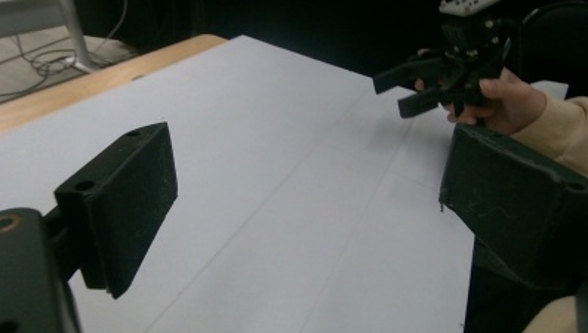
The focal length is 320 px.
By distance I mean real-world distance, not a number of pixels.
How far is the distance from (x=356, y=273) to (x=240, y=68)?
1.378 ft

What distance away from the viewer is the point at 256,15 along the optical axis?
1419 mm

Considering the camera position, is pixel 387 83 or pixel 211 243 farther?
pixel 387 83

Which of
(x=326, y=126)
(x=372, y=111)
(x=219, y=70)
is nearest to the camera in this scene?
(x=326, y=126)

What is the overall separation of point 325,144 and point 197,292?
24.7cm

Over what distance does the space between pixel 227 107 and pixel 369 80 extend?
0.953 feet

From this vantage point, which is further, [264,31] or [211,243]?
[264,31]

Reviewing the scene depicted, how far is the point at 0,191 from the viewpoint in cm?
29.3

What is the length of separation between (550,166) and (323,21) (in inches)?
50.45

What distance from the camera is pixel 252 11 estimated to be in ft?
4.67

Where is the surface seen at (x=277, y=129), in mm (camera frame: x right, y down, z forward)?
(-22, -50, 434)

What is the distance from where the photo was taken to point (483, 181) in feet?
0.28

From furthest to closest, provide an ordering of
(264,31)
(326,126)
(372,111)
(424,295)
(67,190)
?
(264,31) → (372,111) → (326,126) → (424,295) → (67,190)

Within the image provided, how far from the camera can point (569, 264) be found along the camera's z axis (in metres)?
0.07

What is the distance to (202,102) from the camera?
46.2cm

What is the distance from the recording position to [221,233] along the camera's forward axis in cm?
29.1

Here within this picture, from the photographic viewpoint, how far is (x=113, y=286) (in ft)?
0.23

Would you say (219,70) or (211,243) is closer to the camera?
(211,243)

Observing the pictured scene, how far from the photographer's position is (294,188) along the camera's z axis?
351 millimetres

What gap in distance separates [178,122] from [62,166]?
5.48 inches

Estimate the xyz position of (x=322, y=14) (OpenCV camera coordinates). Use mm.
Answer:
(107, -579, 1219)

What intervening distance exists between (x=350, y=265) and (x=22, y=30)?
1977 millimetres

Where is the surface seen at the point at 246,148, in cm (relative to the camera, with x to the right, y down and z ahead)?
(-5.8, -2.2, 39.3)
